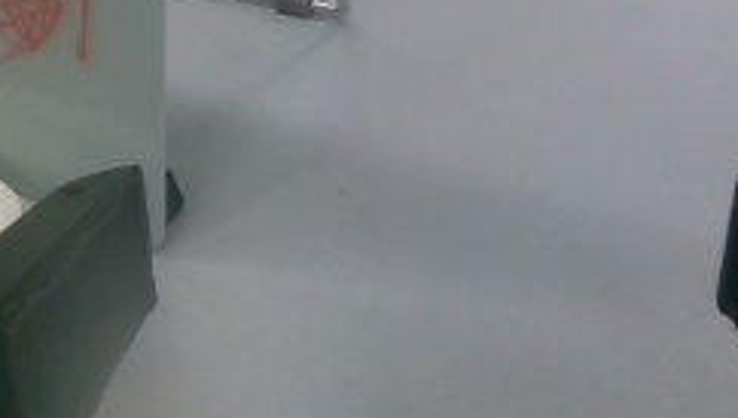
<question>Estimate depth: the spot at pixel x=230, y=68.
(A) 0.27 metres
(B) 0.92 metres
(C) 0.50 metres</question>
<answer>(A) 0.27 metres</answer>
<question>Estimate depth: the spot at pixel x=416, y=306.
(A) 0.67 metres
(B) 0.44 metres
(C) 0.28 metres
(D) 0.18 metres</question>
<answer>(D) 0.18 metres</answer>
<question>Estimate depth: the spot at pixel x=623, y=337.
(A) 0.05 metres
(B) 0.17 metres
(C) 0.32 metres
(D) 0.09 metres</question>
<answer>(B) 0.17 metres</answer>
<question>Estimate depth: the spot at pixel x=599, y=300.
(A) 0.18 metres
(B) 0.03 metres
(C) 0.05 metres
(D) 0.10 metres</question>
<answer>(A) 0.18 metres</answer>
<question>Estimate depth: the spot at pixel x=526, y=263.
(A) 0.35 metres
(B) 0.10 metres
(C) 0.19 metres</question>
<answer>(C) 0.19 metres</answer>
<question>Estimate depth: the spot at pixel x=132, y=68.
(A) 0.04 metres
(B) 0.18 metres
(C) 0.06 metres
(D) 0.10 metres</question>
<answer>(B) 0.18 metres</answer>
